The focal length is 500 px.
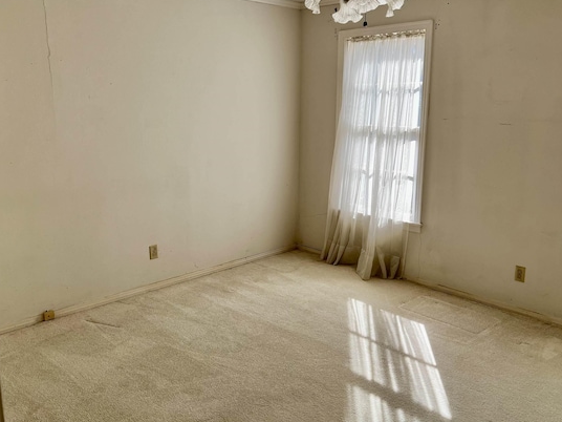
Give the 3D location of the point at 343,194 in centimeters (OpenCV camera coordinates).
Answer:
(60, -16, 478)

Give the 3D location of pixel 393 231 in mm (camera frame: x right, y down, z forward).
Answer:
(1010, 183, 4450)

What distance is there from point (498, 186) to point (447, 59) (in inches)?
42.8

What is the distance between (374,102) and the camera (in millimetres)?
4397

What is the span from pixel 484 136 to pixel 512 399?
197cm

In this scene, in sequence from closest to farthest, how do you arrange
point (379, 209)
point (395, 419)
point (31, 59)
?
1. point (395, 419)
2. point (31, 59)
3. point (379, 209)

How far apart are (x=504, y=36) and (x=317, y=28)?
1.85m

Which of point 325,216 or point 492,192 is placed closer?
point 492,192

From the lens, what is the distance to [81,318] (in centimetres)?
369

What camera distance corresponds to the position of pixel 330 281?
4.48 m

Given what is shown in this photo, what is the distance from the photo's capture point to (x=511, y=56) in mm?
3607

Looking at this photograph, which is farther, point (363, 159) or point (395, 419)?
point (363, 159)

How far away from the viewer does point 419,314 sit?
12.5ft

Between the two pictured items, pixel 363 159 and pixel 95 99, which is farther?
pixel 363 159

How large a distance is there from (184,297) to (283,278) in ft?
3.09

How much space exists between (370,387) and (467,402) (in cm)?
52

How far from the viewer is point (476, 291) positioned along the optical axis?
4.08 m

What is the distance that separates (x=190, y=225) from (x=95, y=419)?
6.96 feet

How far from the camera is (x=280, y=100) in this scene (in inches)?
196

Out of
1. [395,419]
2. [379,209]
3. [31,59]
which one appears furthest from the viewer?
[379,209]

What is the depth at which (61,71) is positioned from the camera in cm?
346

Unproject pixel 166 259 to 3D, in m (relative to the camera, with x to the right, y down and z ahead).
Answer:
(-0.99, 0.42, 4.32)

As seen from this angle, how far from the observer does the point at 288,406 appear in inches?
105
